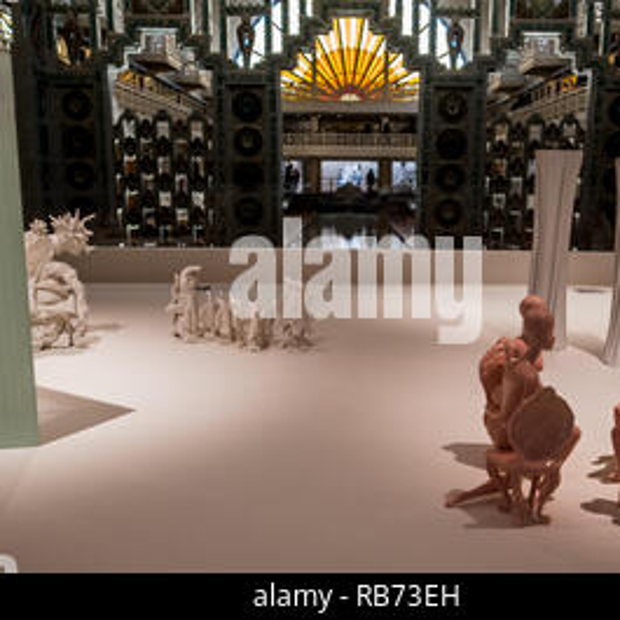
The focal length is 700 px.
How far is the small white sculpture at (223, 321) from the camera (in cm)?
555.5
